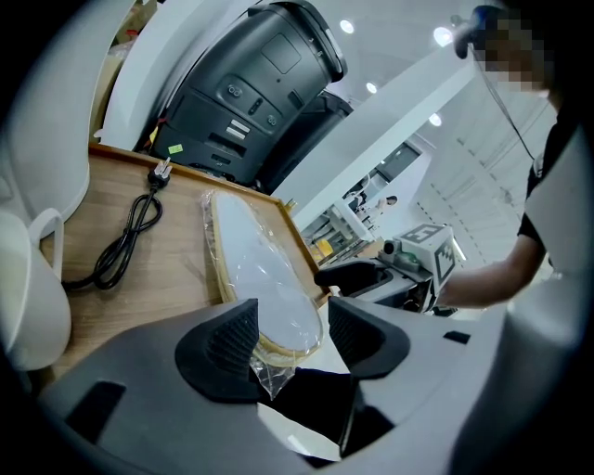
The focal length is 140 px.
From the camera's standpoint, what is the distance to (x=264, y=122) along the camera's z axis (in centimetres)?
56.9

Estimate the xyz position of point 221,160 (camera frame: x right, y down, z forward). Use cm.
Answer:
(-37.3, -36.9, 60.9)

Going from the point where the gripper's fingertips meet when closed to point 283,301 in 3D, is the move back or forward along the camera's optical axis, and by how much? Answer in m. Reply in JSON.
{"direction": "forward", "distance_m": 0.051}

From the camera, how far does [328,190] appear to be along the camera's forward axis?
27.30 inches

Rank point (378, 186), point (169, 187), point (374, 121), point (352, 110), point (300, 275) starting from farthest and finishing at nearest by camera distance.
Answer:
point (378, 186)
point (352, 110)
point (374, 121)
point (300, 275)
point (169, 187)

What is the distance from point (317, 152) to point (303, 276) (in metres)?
0.68

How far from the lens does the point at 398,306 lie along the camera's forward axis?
12.6 cm

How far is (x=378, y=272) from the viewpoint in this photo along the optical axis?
0.18m

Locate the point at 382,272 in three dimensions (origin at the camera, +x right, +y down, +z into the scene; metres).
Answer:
(0.124, 0.056, 0.176)

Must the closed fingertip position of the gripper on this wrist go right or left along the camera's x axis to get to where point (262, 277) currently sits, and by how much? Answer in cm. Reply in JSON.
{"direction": "left", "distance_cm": 4.9}

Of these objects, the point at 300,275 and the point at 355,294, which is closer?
the point at 355,294

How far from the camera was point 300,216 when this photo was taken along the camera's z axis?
2.546 ft

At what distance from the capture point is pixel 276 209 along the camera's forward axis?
0.38 m

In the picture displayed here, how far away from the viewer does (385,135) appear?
0.52 m

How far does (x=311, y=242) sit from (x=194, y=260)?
1317 mm

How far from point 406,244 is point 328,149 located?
0.67 meters

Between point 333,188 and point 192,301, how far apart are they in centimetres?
73.0

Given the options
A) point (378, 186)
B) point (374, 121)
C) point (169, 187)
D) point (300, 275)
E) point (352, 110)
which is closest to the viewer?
point (169, 187)

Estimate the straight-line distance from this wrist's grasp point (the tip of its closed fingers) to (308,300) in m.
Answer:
0.09

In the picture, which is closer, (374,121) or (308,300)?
(308,300)

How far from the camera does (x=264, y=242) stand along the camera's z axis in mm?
216

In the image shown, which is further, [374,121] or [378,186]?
[378,186]

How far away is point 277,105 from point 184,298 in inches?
30.95

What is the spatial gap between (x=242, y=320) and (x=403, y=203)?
5998 mm

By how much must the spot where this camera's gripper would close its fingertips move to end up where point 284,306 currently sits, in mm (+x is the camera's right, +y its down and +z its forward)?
(-21, 35, 46)

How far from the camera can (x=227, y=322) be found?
6.3 centimetres

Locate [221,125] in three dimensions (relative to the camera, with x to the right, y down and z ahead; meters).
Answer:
(-0.322, -0.468, 0.475)
